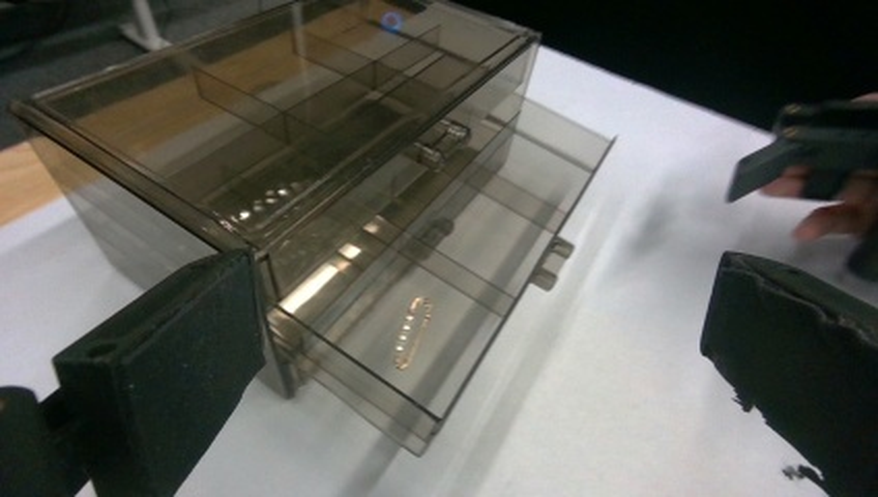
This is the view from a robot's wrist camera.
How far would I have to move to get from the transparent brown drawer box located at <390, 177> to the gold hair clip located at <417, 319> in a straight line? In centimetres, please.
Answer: Approx. 9.1 cm.
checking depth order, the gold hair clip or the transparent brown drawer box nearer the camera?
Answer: The transparent brown drawer box.
